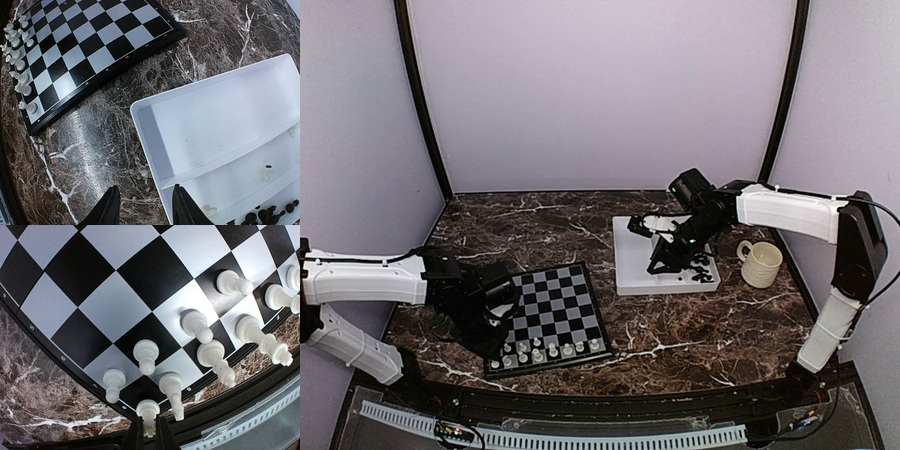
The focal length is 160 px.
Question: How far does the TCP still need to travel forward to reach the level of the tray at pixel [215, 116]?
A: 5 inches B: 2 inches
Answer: A

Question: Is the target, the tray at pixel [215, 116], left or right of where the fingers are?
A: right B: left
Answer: A

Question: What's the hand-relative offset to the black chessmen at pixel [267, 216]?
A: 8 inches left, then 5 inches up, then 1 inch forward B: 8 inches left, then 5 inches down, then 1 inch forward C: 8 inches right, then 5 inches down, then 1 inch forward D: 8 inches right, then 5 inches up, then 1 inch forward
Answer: C

